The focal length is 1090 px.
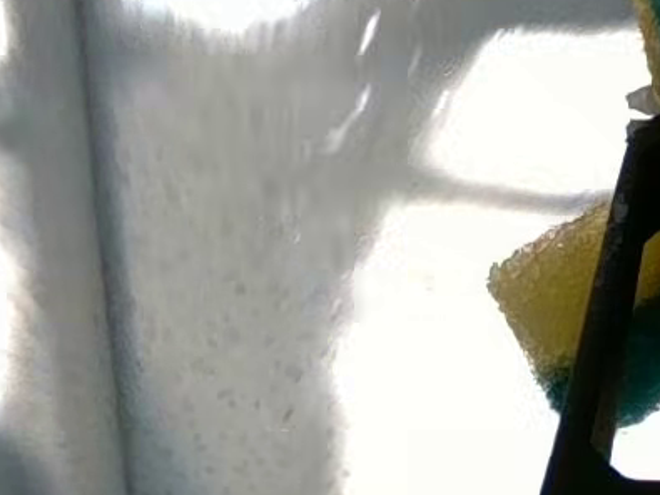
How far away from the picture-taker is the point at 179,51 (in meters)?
0.292

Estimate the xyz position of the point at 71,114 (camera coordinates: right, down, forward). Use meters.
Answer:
(-0.059, -0.032, 0.286)

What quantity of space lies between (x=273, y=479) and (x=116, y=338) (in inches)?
2.35

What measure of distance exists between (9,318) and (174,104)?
0.216 feet

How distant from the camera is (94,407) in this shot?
0.306m

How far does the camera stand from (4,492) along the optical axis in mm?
282

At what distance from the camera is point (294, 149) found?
30.1 cm

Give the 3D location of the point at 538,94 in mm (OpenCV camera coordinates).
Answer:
(57, -42, 296)

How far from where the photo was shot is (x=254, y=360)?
0.321m

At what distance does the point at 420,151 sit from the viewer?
0.302 meters

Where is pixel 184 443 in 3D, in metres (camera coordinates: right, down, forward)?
(-0.038, 0.054, 0.328)

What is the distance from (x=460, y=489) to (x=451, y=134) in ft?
0.356

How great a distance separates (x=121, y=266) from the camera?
0.312m

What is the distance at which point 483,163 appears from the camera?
0.993 ft

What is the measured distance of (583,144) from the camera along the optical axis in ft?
0.987

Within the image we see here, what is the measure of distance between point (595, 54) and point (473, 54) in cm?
3.4
